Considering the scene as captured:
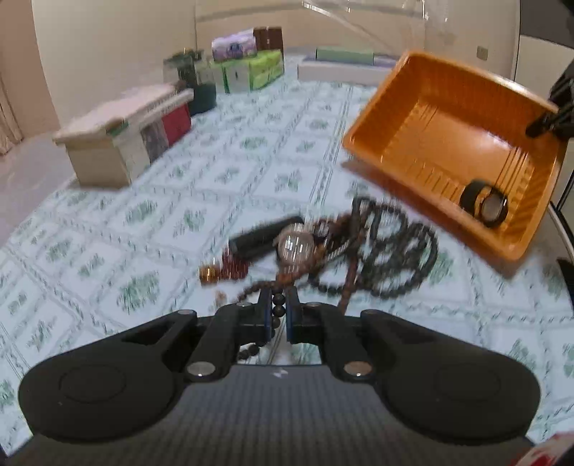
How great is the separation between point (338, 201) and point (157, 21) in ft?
5.585

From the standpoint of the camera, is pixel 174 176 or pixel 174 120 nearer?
pixel 174 176

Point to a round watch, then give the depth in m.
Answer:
[295,246], 0.221 m

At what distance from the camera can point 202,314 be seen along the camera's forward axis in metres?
0.200

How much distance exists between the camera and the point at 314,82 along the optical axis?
0.670 m

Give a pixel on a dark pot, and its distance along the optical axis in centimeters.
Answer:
[203,97], 55.1 centimeters

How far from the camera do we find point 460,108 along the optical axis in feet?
0.980

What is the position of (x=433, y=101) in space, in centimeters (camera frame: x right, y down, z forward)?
(23.8, -19.5, 33.1)

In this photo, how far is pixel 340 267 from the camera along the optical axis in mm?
227

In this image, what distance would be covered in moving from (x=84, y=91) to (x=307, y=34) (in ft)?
4.302

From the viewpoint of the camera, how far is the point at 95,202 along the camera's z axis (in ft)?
1.107

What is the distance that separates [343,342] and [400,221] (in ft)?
0.723

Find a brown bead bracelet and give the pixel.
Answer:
(277,309)

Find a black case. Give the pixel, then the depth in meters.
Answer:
(264, 237), 0.235 meters

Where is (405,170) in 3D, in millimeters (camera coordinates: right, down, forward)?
(169, -78, 328)

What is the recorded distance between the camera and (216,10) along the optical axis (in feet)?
4.494

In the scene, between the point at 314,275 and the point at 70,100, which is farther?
the point at 70,100

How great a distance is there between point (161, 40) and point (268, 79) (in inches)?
45.34

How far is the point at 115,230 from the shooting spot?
286 mm

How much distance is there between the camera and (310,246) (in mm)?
219

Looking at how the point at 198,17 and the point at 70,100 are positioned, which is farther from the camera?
the point at 198,17
